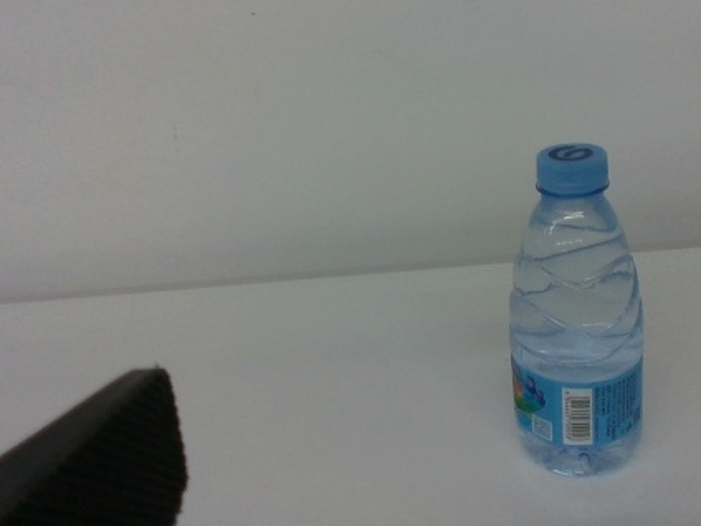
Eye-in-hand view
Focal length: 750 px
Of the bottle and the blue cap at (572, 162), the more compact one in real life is the blue cap.
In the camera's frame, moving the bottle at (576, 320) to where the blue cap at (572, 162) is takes 0.2 inches left, 2.7 inches up and 0.7 inches back.
